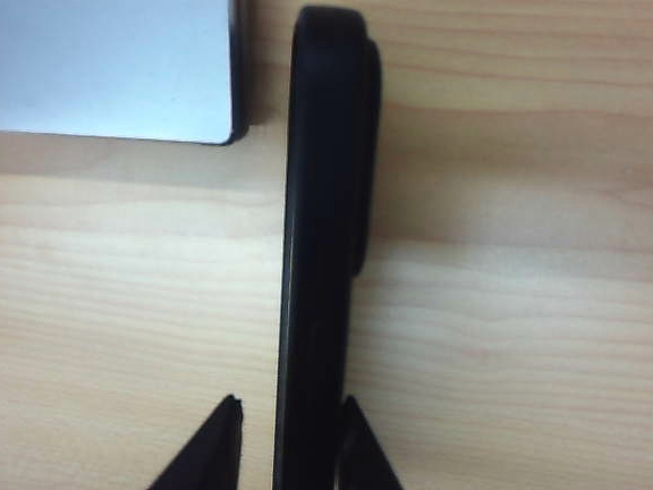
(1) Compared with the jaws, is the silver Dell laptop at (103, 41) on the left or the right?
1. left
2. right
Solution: 1
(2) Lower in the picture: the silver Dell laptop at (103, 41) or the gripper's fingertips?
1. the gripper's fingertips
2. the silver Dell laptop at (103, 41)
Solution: 1
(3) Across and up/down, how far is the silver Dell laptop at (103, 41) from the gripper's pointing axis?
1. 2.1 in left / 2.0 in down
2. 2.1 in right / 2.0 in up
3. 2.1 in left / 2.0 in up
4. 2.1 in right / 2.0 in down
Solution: 3
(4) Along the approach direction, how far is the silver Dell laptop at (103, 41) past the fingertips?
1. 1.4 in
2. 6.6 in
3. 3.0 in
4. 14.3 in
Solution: 3
